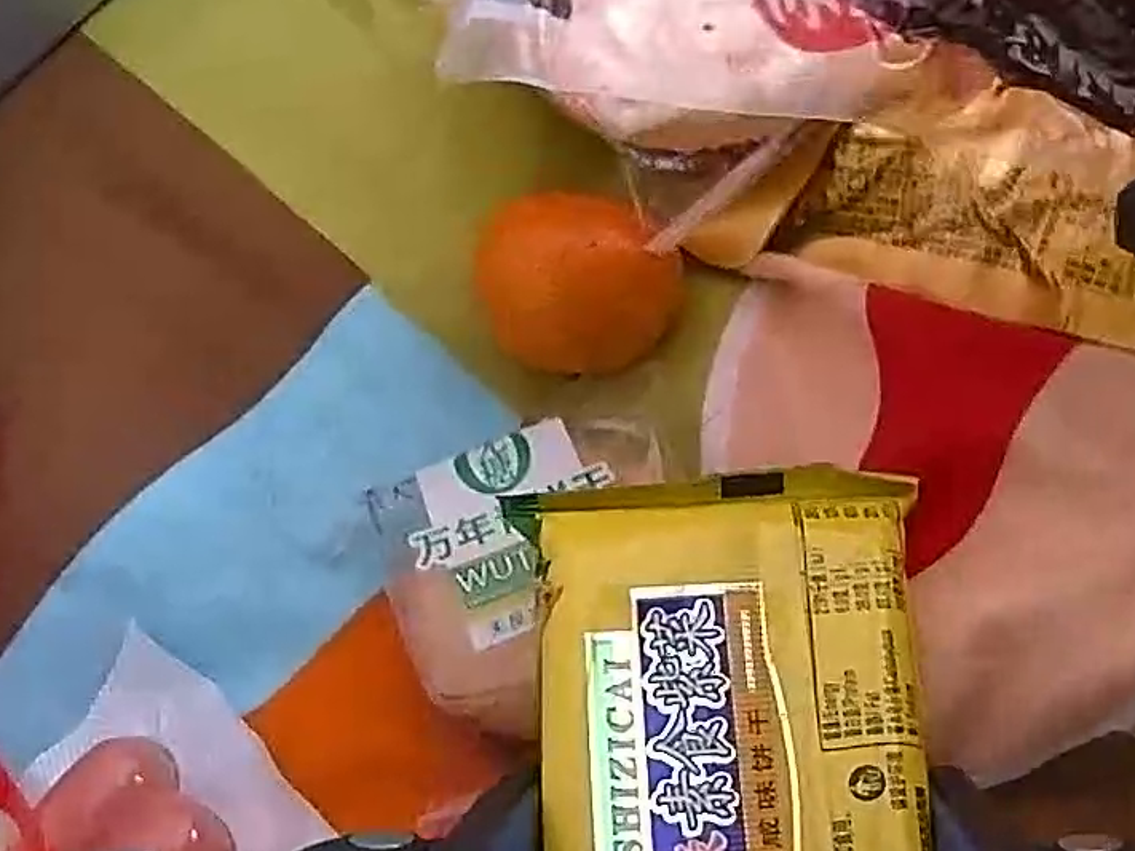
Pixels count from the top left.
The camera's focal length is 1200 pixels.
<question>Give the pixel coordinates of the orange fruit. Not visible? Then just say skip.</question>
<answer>(573, 281)</answer>
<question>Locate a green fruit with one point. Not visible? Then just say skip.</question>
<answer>skip</answer>
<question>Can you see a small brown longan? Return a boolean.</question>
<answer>false</answer>
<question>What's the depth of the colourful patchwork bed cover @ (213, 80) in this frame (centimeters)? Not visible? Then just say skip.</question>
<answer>21.8</answer>
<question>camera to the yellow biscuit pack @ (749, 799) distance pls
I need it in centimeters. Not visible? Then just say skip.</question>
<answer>13.7</answer>
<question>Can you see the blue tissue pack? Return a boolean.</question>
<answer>false</answer>
